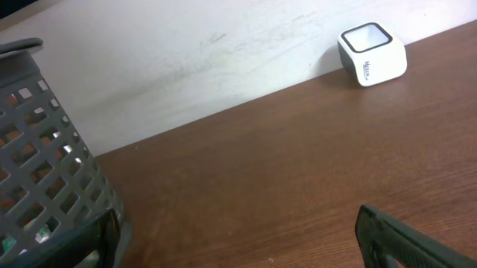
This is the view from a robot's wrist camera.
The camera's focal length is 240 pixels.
Estimate how far the grey basket at pixel x=57, y=190 sits to the left or right of the gripper tips. In metres, please. A rough figure will do. Answer in JSON. Use signs: + is right.
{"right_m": -0.18}

Please report the distance between the lens and the grey basket at pixel x=57, y=190. In metres, please. A rough figure will do. Answer in JSON.
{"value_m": 0.23}

